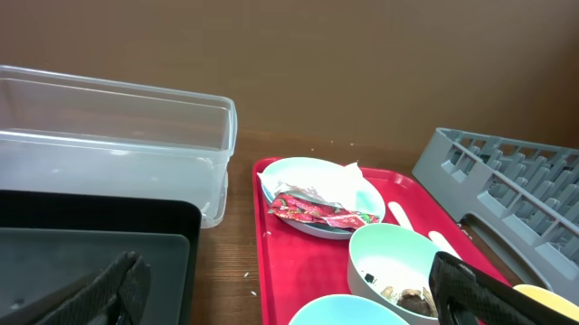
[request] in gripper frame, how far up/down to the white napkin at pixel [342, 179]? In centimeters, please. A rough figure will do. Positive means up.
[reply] -17
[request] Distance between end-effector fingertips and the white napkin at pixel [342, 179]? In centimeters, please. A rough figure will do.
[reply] 40
